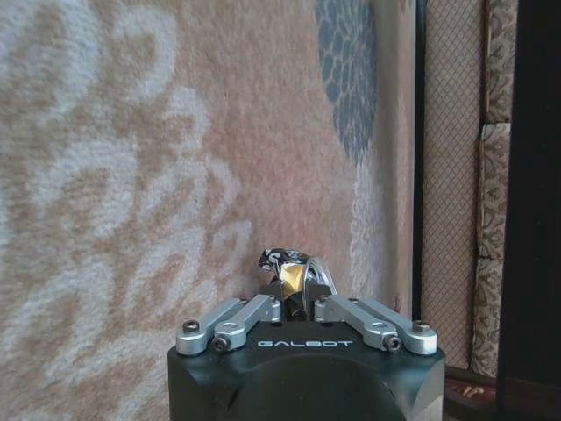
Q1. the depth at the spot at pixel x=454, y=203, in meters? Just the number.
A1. 1.477

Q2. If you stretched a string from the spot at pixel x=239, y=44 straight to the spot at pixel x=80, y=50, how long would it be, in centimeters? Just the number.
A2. 12.9

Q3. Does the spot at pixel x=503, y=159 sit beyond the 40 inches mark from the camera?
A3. yes

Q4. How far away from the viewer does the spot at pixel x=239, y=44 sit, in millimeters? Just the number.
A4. 240

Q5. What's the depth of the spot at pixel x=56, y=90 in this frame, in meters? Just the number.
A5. 0.128

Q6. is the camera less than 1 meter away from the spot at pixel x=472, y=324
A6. no

